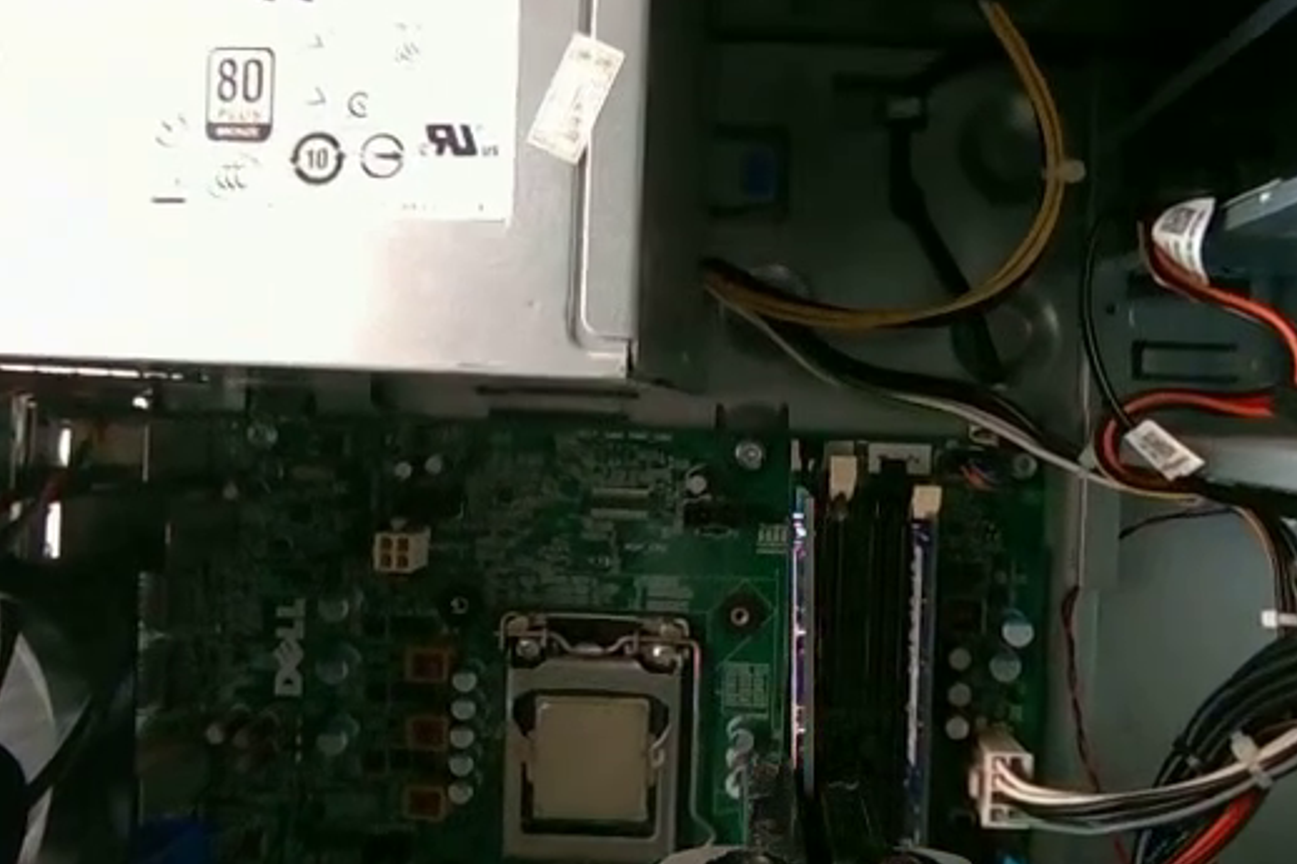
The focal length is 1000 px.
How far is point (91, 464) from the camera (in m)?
0.24
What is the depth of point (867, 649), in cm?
25.4
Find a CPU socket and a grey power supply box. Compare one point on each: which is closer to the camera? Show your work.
CPU socket: pixel (594, 687), depth ≈ 26.0 cm
Grey power supply box: pixel (316, 71), depth ≈ 12.4 cm
Depths: 12.4 < 26.0
Closer to the camera: grey power supply box
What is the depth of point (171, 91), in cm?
12.4
